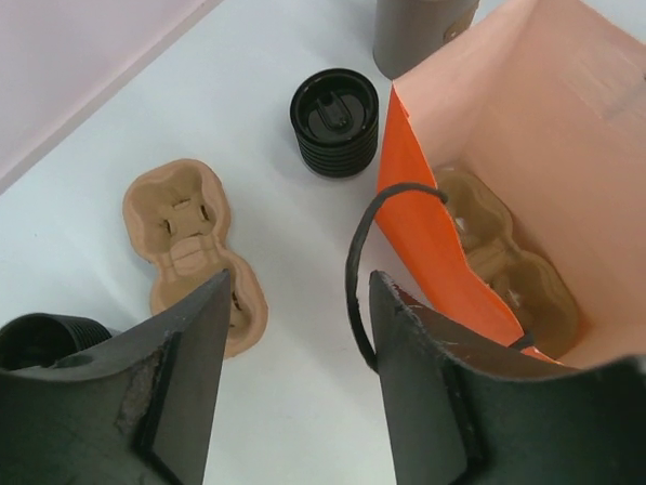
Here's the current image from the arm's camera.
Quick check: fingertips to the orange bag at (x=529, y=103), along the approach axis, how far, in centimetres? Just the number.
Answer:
17.8
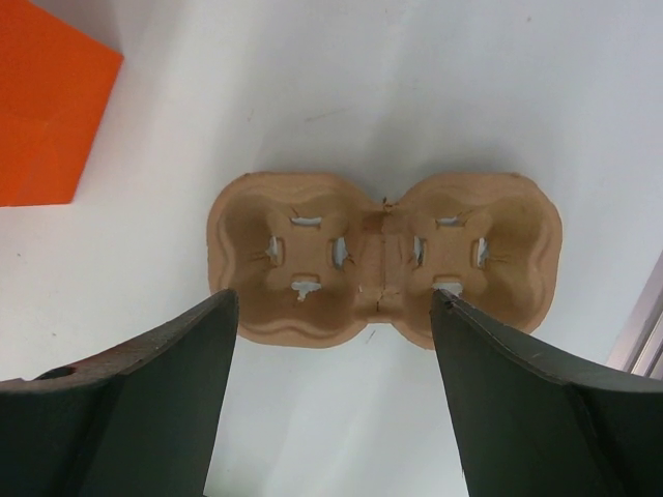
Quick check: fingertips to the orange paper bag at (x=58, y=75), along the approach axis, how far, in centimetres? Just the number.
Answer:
14.0
